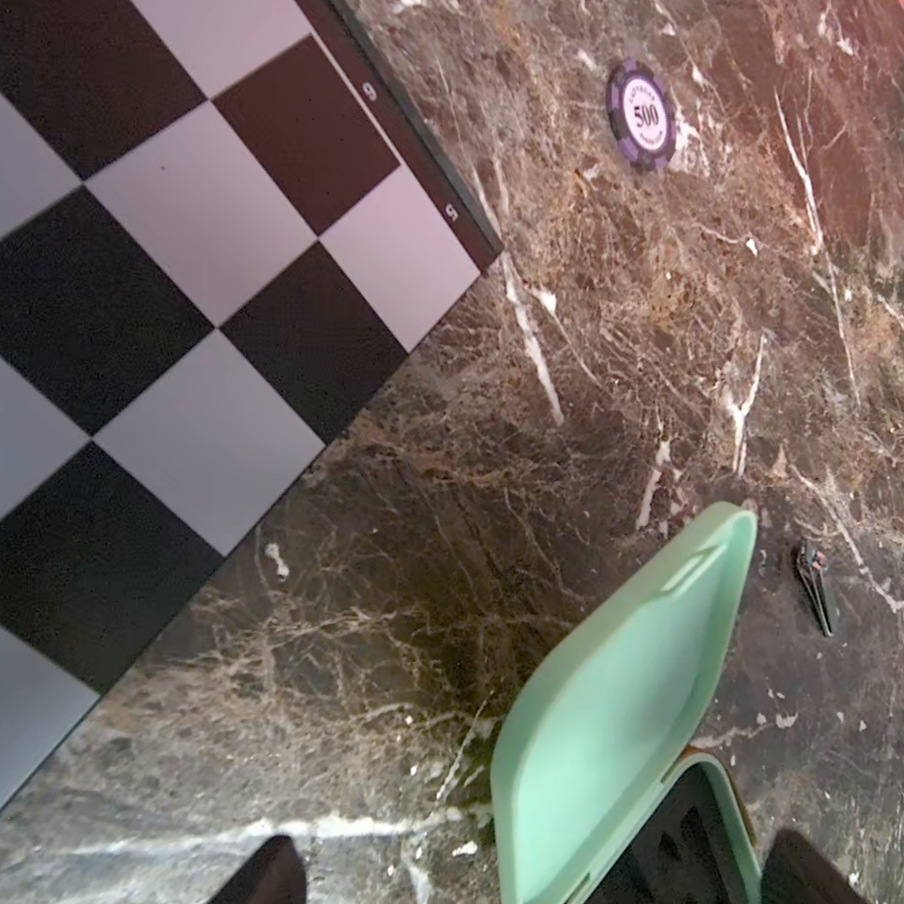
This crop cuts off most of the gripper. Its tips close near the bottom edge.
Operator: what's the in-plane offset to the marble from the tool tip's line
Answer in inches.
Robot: 4.7in right, then 0.8in up
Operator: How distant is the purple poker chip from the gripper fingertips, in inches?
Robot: 10.3in
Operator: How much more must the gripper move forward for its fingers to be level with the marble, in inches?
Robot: 10.1in
